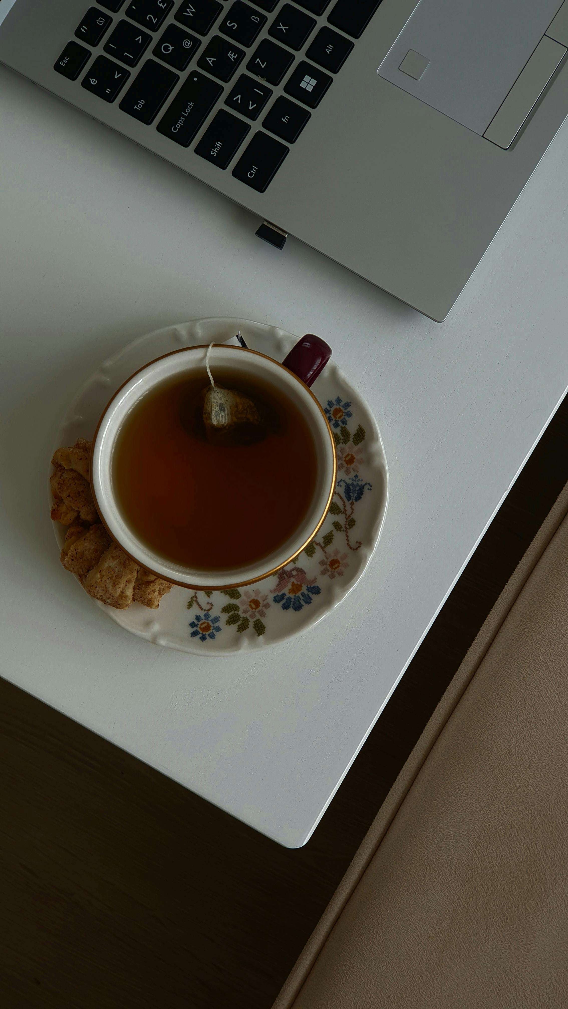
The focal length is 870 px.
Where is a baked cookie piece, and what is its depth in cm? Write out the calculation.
Location: (71, 496)
Endpoints: (57, 462), (89, 524)
Size in pixels = sqrt((89 - 57)^2 + (524 - 462)^2) = 70 px
Real size: about 2.9 cm
Depth = focal length * real size / size in pixels = 870 * 2.9 / 70 = 36.0 cm
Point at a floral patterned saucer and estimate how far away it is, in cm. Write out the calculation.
Location: (314, 563)
Endpoints: (211, 321), (290, 636)
Size in pixels = sqrt((290 - 211)^2 + (636 - 321)^2) = 325 px
Real size: about 14.1 cm
Depth = focal length * real size / size in pixels = 870 * 14.1 / 325 = 37.7 cm
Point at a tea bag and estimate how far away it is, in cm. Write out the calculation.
Location: (230, 415)
Endpoints: (205, 358), (249, 444)
Size in pixels = sqrt((249 - 205)^2 + (444 - 358)^2) = 97 px
Real size: about 4.0 cm
Depth = focal length * real size / size in pixels = 870 * 4.0 / 97 = 35.9 cm
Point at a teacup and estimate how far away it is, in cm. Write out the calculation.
Location: (245, 368)
Endpoints: (127, 552), (323, 342)
Size in pixels = sqrt((323 - 127)^2 + (552 - 342)^2) = 287 px
Real size: about 11.4 cm
Depth = focal length * real size / size in pixels = 870 * 11.4 / 287 = 34.6 cm
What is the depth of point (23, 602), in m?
0.393
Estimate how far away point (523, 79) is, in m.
0.375
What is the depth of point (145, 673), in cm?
39.2
